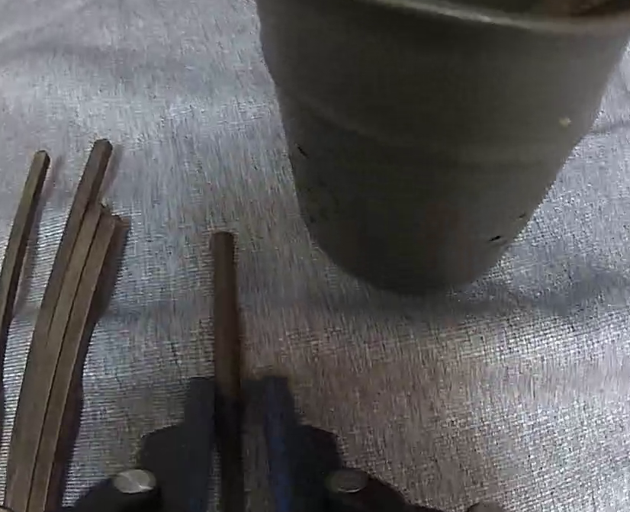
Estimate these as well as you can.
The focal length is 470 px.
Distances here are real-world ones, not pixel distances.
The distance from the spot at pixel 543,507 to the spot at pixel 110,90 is 22 cm.
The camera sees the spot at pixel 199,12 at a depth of 20 cm.
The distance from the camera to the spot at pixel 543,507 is 11 cm.
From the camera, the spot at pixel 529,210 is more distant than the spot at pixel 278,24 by 3 cm.
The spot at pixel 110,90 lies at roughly 18 cm from the camera.
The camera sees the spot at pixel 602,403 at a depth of 12 cm.
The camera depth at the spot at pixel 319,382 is 13 cm.
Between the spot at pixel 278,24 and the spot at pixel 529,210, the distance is 7 cm.
